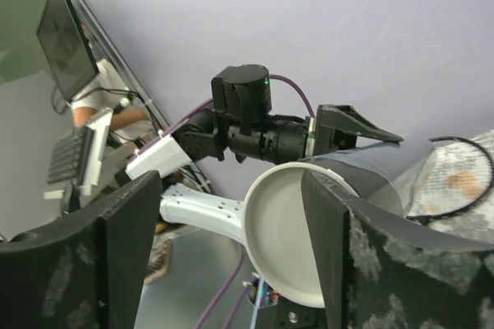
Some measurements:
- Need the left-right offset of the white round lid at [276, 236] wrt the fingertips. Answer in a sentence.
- The sideways correction needed to align the end effector with the white round lid at [276, 236] is 24 mm right.
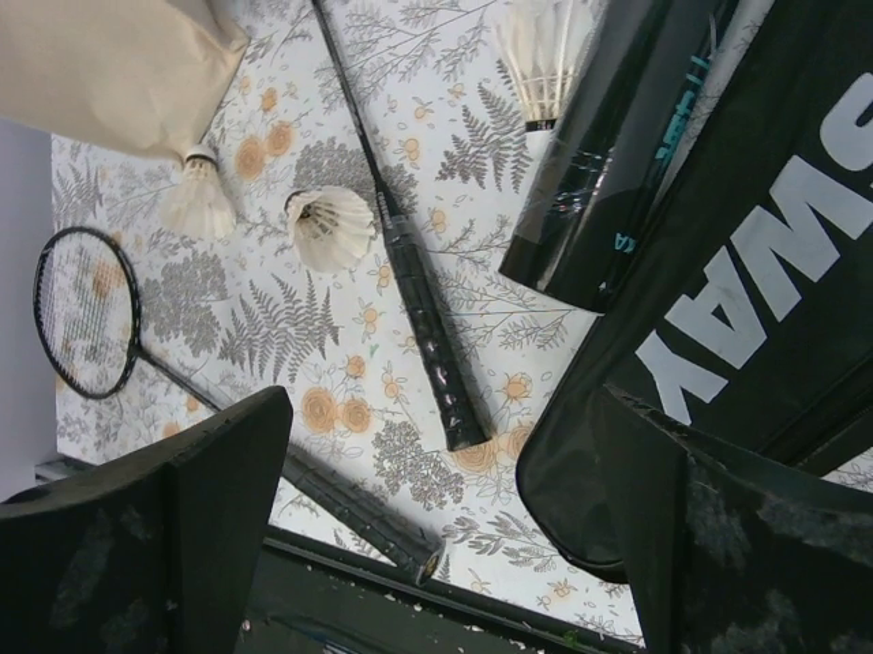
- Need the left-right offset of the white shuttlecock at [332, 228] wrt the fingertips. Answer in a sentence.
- The sideways correction needed to align the end effector with the white shuttlecock at [332, 228] is 84 mm left.
